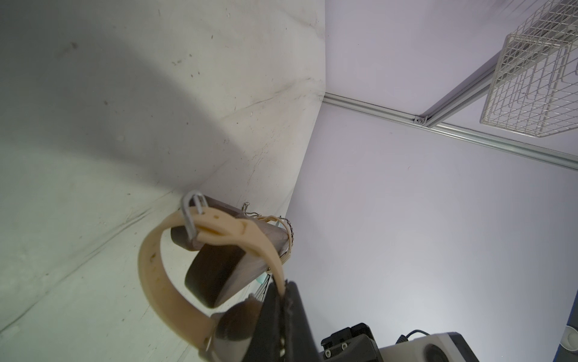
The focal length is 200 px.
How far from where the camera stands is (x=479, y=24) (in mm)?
369

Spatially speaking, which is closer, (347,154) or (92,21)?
(92,21)

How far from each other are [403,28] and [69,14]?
21.09 inches

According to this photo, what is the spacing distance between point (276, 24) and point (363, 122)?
65.2 cm

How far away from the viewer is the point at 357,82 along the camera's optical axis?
0.671 meters

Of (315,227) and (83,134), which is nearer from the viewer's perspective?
(83,134)

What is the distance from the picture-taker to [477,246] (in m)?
0.710

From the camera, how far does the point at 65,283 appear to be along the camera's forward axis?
0.109 m

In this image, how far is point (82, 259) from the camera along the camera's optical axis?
114 mm

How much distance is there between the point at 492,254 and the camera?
0.701 meters

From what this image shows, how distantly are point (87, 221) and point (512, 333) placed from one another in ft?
3.734

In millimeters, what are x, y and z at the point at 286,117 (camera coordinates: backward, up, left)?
(-400, 112, -4)

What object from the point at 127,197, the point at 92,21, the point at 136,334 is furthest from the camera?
the point at 136,334

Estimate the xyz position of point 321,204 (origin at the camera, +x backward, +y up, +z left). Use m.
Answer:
(-0.821, -0.097, -0.150)

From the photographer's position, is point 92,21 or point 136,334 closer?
point 92,21

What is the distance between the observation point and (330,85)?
0.749 m

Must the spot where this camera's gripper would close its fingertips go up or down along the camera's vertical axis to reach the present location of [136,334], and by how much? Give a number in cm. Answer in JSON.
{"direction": "down", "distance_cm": 7.6}

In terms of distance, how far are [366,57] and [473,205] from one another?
24.52 inches

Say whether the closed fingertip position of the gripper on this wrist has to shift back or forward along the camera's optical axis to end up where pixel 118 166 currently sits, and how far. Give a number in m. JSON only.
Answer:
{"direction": "forward", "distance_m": 0.022}

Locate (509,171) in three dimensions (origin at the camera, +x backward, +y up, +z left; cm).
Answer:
(-70.4, 2.3, -78.3)

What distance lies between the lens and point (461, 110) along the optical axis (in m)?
0.621

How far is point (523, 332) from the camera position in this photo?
672mm

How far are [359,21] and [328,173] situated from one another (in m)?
0.486

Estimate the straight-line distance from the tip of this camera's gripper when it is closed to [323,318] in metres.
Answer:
0.856

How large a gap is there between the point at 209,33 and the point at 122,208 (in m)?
0.129

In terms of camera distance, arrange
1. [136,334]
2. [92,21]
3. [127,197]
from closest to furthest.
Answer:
[92,21], [127,197], [136,334]

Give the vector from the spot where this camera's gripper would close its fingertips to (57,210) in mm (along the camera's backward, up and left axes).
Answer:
(0, 36, 108)
